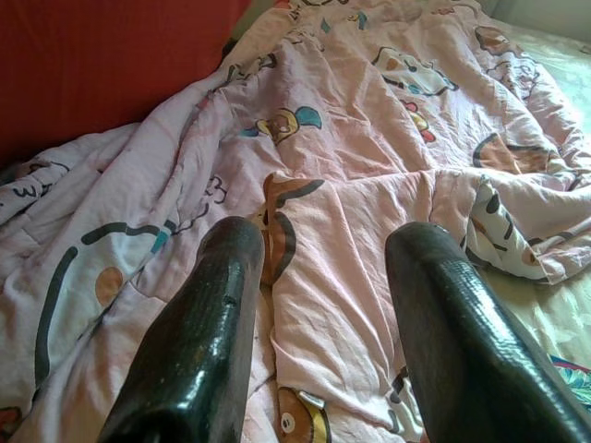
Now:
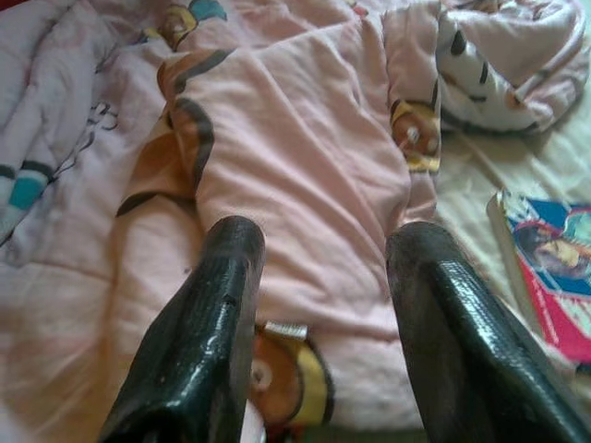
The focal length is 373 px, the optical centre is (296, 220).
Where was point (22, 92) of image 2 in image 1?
[172, 169]
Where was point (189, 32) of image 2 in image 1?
[291, 135]
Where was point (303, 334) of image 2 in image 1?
[321, 405]
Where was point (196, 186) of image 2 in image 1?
[275, 280]
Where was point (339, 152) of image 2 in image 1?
[377, 275]
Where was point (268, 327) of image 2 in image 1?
[301, 394]
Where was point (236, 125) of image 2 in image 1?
[312, 243]
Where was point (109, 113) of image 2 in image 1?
[220, 189]
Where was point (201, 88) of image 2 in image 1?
[294, 209]
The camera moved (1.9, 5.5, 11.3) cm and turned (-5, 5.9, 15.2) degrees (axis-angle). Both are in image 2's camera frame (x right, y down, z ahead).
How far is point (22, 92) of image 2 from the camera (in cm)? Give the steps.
Match in image 1: (172, 169)
Lens distortion: small
Without the rotation = (172, 169) rotated by (5, -5.9, -15.2) degrees = (112, 175)
Disparity in x = 112 − 22 = 90 px
Pixels from centre = 112 − 296 = -184 px
Depth = (focal length × move right − pixels from centre × move ahead) / disparity = (373 × 1.9 − (-184) × 11.3) / 90 = (708.7 − (-2079.2)) / 90 = 2787.9 / 90 = 31.0 cm
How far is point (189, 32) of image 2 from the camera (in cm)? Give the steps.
Match in image 1: (291, 135)
Lens distortion: small
Without the rotation = (291, 135) rotated by (5, -5.9, -15.2) degrees = (225, 109)
Disparity in y = 109 − 32 = 77 px
Pixels from centre = 109 − 220 = -111 px
Depth = (focal length × move down − pixels from centre × move ahead) / disparity = (373 × 5.5 − (-111) × 11.3) / 77 = (2051.5 − (-1254.3)) / 77 = 3305.8 / 77 = 42.9 cm
